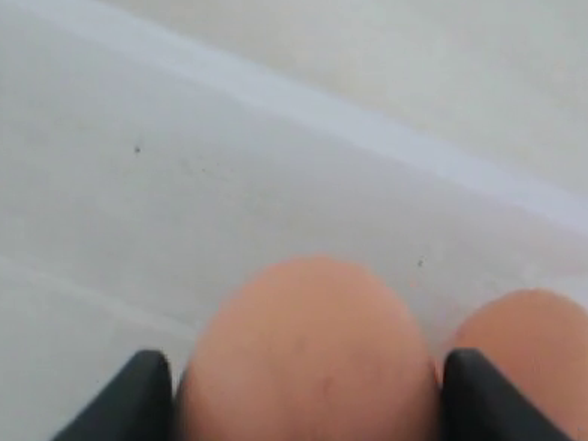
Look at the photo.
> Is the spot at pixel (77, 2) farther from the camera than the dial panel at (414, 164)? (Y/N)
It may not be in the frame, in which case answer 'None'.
None
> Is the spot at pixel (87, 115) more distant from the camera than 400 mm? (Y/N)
N
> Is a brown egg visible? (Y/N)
Y
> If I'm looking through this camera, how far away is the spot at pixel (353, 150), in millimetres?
183
